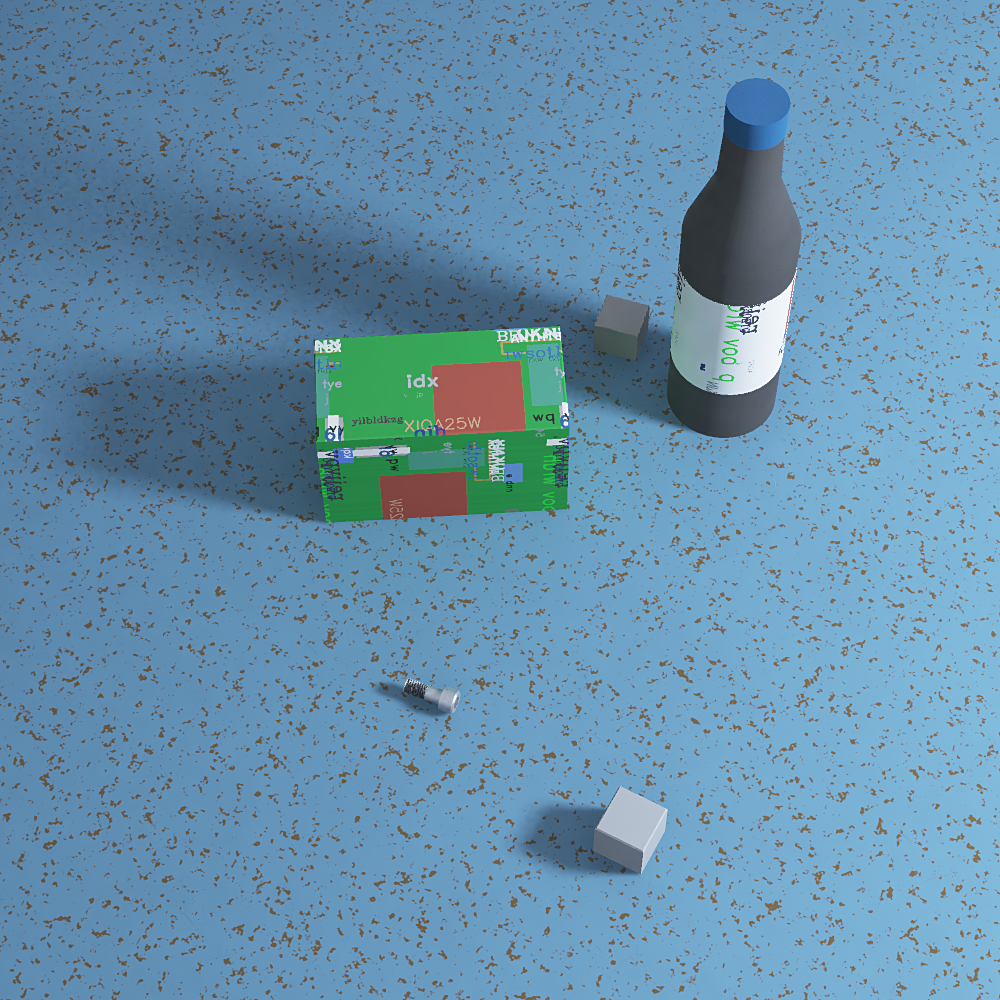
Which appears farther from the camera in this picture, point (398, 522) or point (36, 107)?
point (36, 107)

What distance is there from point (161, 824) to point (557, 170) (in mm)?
467

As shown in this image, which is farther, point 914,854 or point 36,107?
point 36,107

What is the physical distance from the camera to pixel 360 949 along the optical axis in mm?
1077

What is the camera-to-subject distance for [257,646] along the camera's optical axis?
1.169m

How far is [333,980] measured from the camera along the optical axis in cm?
106.9

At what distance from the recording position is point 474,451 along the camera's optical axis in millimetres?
1162

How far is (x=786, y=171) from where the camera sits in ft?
4.409

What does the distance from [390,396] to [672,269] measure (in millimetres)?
225

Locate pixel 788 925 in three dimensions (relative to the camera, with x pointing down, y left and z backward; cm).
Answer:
(20.2, -13.7, -108.3)

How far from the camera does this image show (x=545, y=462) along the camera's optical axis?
1.175 metres

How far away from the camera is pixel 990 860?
1101 mm

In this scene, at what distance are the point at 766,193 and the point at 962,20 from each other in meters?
0.384

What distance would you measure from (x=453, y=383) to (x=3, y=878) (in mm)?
331

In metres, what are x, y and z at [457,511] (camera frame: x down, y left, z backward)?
(0.006, 0.023, -1.208)

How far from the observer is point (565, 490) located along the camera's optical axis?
1198mm
